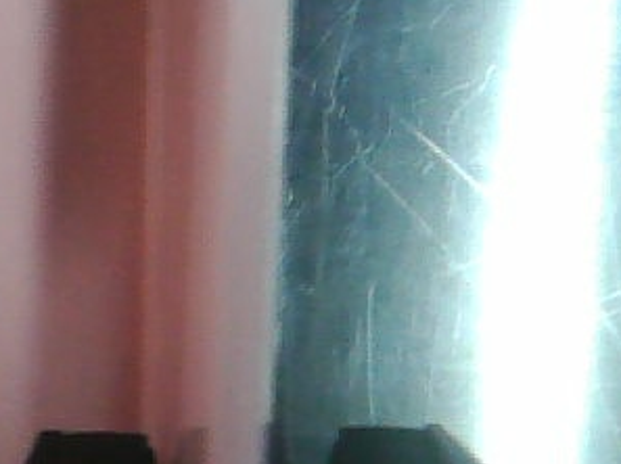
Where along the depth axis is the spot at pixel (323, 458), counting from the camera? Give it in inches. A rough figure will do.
7 in
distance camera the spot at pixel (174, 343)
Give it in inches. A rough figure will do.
6 in
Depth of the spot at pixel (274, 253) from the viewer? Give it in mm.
187 mm
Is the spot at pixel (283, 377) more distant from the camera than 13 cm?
yes
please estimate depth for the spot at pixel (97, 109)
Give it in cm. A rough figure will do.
17 cm
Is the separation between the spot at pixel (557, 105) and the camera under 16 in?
yes
